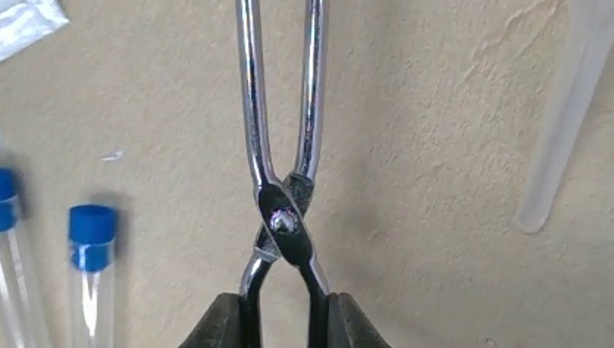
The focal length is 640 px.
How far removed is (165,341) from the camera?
18.7 centimetres

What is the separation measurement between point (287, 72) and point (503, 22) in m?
0.054

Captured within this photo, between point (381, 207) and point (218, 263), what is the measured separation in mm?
49

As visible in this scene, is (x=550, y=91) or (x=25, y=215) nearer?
(x=550, y=91)

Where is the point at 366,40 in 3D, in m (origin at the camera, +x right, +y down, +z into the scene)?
(0.015, -0.033, 0.165)

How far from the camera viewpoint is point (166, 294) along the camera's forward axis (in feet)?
0.605

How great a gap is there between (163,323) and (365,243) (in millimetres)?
65

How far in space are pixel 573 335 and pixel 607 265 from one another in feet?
0.070

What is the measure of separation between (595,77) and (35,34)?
14.5cm

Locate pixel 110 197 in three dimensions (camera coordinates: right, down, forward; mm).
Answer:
(-56, 7, 181)

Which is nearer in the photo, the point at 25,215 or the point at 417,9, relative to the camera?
the point at 417,9

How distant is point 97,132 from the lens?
0.584 ft

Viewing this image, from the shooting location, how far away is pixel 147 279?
0.604 ft

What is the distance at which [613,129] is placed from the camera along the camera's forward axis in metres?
0.162

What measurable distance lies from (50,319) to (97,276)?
0.023m

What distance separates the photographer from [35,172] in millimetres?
182

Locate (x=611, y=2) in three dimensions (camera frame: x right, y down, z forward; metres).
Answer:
(0.072, -0.040, 0.157)

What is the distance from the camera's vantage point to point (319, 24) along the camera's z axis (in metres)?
0.165

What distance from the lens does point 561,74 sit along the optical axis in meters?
0.161

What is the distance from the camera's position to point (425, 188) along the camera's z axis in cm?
17.0
